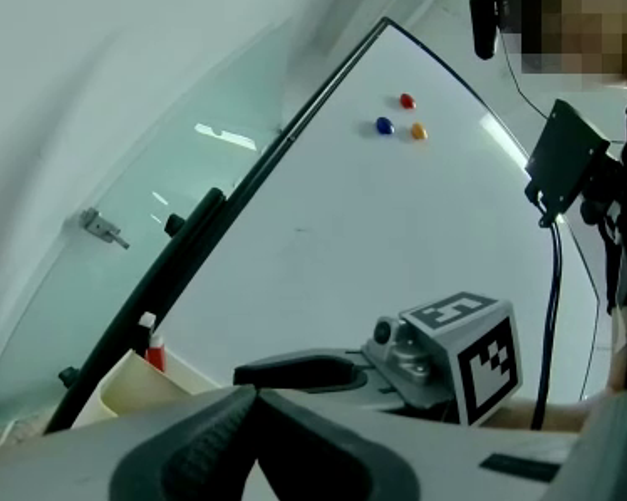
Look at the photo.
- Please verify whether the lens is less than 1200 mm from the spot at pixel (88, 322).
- Yes.
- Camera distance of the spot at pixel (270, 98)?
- Approx. 1289 mm.
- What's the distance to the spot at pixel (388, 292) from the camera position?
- Approx. 307 mm.
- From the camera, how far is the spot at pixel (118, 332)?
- Approx. 175 mm.
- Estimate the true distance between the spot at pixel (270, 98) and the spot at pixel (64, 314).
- Approx. 1432 mm.
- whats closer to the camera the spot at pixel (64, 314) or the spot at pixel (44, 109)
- The spot at pixel (44, 109).
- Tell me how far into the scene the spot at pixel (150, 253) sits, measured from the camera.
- Approx. 838 mm.
